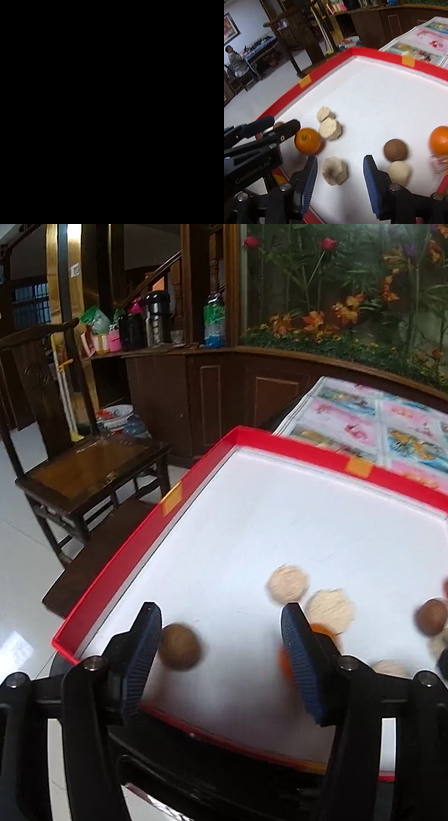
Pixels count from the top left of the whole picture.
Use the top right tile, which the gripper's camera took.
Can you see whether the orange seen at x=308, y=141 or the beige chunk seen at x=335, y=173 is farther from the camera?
orange
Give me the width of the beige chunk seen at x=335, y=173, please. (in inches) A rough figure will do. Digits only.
1
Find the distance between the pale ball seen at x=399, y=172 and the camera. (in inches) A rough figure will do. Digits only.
5
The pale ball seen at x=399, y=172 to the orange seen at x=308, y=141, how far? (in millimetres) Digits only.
103
